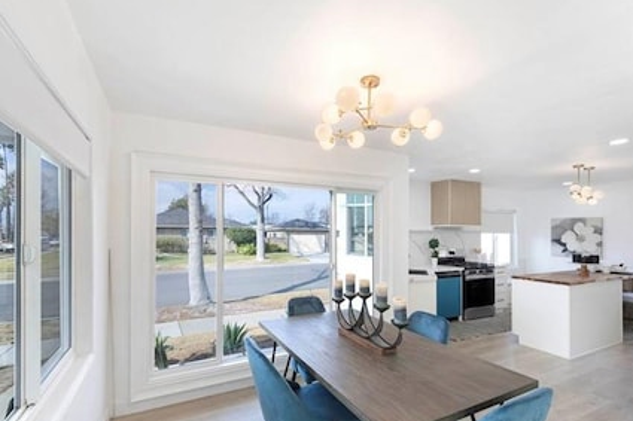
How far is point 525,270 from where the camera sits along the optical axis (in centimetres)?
744

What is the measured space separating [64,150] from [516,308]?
16.1 ft

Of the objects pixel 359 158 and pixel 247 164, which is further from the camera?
pixel 359 158

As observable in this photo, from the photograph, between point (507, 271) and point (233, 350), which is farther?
point (507, 271)

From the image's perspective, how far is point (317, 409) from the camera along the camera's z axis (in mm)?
1714

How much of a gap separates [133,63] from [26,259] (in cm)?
123

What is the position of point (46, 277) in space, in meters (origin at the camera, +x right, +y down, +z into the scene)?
(-1.35, 0.34, 1.54)

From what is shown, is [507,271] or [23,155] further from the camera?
[507,271]

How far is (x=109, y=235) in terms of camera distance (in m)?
2.47

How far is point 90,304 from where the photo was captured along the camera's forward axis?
1.88 m

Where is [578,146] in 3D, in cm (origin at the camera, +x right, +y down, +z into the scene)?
(278, -65, 379)

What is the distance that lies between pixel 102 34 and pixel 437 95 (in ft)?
6.65

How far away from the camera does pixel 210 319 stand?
2.93 m

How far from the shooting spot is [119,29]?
1601mm

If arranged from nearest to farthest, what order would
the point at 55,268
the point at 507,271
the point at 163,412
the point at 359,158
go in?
1. the point at 55,268
2. the point at 163,412
3. the point at 359,158
4. the point at 507,271

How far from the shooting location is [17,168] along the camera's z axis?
4.20 feet

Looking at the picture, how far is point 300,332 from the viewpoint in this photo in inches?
85.3

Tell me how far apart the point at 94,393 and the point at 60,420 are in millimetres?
807

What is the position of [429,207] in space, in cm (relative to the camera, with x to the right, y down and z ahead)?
(203, -1, 618)

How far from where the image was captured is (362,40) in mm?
1719

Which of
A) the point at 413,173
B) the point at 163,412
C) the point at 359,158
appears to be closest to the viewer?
the point at 163,412

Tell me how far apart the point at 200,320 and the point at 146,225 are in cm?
99

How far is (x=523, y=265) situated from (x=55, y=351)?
8267 mm
